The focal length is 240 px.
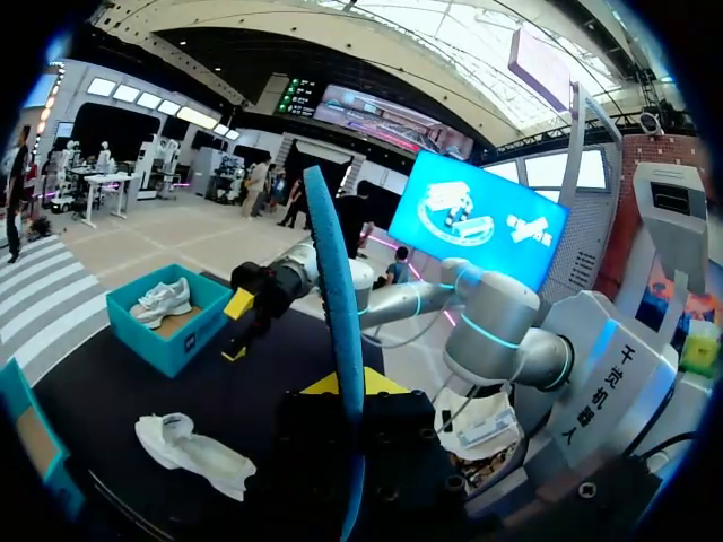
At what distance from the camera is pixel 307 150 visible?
19.746ft

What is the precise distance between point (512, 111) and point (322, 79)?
16.152 ft

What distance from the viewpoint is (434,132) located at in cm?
538.7

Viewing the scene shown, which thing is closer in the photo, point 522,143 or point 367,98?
point 522,143

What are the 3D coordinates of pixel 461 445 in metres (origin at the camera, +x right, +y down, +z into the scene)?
(0.604, 0.997, 1.058)

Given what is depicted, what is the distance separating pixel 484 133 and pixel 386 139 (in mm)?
2615

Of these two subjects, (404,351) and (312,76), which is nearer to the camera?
(404,351)

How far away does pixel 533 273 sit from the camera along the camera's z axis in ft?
3.65

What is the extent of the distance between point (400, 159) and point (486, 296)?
651.7cm

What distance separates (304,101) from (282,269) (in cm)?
709.0

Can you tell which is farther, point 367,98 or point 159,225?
point 367,98

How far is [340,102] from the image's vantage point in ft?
17.38

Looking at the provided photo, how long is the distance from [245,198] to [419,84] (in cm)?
539.1

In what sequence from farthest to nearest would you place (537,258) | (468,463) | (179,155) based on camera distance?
(179,155) > (537,258) > (468,463)

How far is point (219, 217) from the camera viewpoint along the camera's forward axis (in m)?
4.78

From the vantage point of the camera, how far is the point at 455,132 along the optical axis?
5.24m

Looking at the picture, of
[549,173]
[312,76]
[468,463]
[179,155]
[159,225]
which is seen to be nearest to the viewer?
[468,463]

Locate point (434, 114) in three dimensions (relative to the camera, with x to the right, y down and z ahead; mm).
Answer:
(1901, -4106, 4820)

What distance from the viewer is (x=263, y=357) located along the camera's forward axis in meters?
0.73

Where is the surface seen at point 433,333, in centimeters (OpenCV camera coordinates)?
(111.1, 85.5, 340.5)

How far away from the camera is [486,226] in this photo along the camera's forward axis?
49.19 inches

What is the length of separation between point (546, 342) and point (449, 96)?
5.98 meters

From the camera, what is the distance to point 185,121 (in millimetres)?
4115
